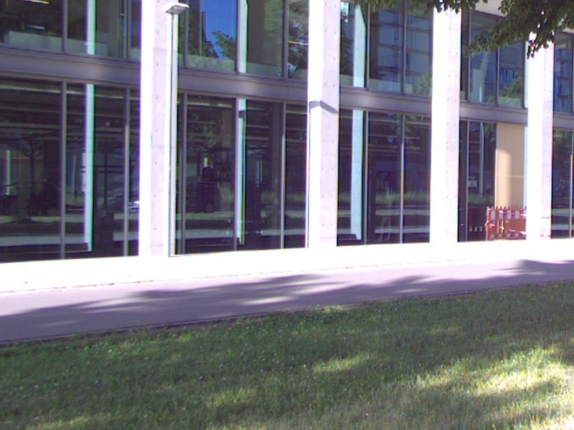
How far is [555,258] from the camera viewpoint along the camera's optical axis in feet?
48.3

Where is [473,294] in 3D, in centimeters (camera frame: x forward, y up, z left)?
(1037, -111, -268)

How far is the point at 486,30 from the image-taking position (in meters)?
8.49

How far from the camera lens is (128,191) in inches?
647

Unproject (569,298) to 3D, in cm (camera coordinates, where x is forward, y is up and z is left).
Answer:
(933, -108, -372)

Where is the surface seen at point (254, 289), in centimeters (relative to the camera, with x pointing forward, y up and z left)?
(1067, -100, 41)

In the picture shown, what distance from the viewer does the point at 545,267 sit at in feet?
43.3

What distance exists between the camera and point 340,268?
504 inches

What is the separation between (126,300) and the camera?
31.9 feet

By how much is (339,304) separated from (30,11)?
19.6m

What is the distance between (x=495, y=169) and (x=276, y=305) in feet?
47.2

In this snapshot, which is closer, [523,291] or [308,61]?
[523,291]

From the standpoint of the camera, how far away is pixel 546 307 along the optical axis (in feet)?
28.5

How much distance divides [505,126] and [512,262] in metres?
9.22

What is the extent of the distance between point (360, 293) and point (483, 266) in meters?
3.98

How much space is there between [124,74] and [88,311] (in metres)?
8.18

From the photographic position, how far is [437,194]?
60.8ft

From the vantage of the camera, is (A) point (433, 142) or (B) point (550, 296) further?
(A) point (433, 142)

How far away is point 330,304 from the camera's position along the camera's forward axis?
30.8 ft

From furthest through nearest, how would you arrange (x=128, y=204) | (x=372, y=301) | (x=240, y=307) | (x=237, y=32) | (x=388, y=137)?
1. (x=388, y=137)
2. (x=237, y=32)
3. (x=128, y=204)
4. (x=372, y=301)
5. (x=240, y=307)

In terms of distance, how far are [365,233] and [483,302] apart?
1028 cm

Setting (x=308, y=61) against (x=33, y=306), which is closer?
(x=33, y=306)

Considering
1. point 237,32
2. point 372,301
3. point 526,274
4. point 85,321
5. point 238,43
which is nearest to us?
point 85,321
